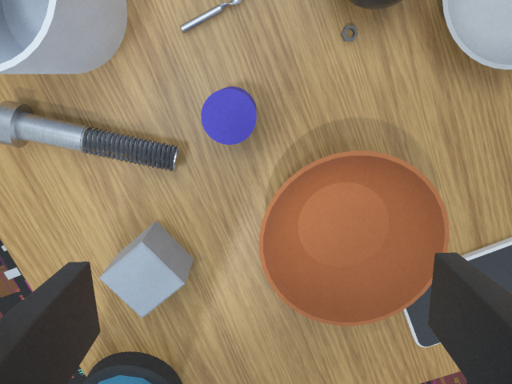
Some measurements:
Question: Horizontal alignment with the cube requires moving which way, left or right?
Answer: Left

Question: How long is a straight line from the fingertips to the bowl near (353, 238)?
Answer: Roughly 22.6 centimeters

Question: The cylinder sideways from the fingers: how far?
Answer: 1.9 centimeters to the left

